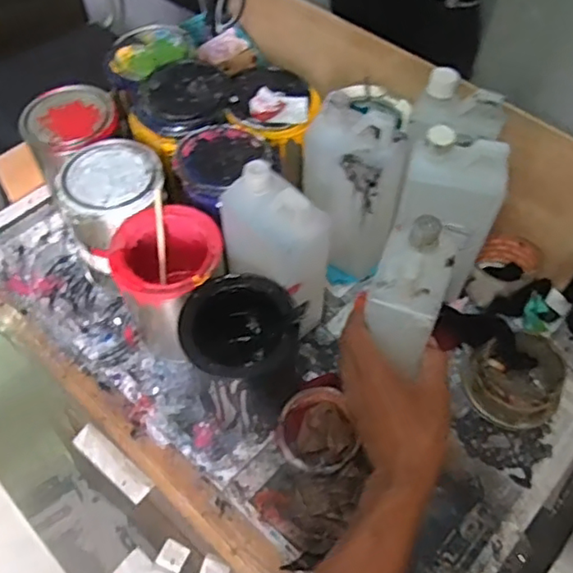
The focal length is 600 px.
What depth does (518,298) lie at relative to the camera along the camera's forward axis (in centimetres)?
67.5

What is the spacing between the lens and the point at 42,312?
0.679m

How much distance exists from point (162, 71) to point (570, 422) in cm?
58.3

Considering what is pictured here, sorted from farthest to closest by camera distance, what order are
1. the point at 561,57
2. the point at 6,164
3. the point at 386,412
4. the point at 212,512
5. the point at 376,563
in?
the point at 6,164 > the point at 561,57 > the point at 212,512 > the point at 386,412 > the point at 376,563

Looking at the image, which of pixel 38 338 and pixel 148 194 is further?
pixel 38 338

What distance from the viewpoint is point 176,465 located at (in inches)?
23.16

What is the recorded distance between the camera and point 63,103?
26.39 inches

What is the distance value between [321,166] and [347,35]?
19.7 cm

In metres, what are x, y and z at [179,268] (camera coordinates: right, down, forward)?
(-0.116, -0.019, 0.644)

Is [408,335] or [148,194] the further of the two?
[148,194]

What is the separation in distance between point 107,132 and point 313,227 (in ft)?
0.915

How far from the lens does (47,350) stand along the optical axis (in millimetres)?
651

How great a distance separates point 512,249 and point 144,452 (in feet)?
1.543

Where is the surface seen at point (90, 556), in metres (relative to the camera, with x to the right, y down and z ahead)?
(-0.347, 0.477, 1.054)

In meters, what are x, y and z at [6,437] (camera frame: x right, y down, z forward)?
(-0.505, 0.274, 1.076)

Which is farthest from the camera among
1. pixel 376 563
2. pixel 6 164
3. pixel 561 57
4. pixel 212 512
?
pixel 6 164

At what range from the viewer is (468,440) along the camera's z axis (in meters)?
0.605

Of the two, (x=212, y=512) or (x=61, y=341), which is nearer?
(x=212, y=512)

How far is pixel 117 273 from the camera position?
556mm

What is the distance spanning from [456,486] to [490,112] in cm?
36.7

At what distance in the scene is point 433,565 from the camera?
0.542 metres

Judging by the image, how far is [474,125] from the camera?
591mm

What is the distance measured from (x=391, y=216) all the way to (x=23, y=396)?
0.823 meters
